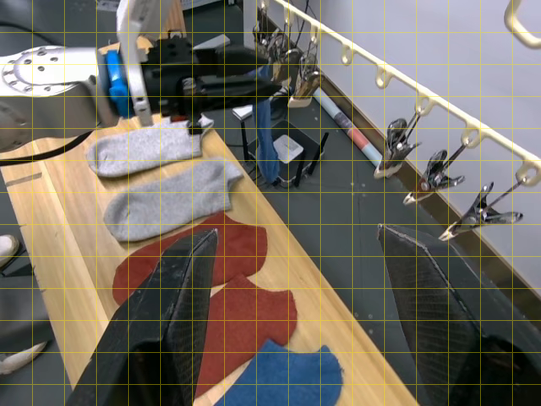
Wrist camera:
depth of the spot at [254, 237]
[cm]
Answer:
43.3 centimetres.
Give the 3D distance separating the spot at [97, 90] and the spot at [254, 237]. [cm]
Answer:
25.4 centimetres.
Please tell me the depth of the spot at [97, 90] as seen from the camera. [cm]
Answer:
24.0 centimetres.
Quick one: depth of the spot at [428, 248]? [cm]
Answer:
7.9 centimetres.
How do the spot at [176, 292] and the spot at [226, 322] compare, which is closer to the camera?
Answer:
The spot at [176, 292].
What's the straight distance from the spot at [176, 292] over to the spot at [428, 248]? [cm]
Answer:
5.9 centimetres.
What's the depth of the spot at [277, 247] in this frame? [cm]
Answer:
43.3 centimetres.
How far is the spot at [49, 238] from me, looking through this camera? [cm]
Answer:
41.0 centimetres.
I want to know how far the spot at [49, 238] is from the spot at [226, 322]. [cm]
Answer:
24.8 centimetres.
